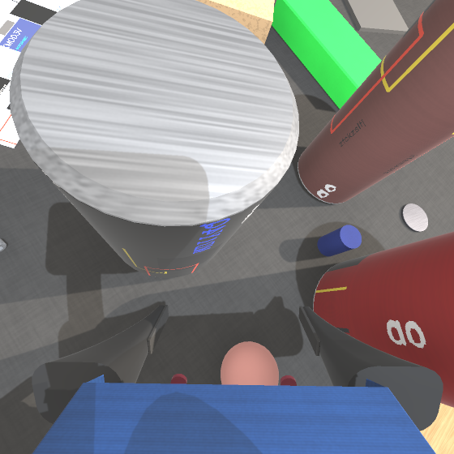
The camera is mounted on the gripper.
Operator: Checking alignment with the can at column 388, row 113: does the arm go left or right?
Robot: Easy: right.
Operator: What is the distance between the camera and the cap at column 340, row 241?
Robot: 16.1 centimeters.
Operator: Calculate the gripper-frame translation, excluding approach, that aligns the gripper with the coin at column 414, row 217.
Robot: About 15.2 centimeters right and 3.9 centimeters up.
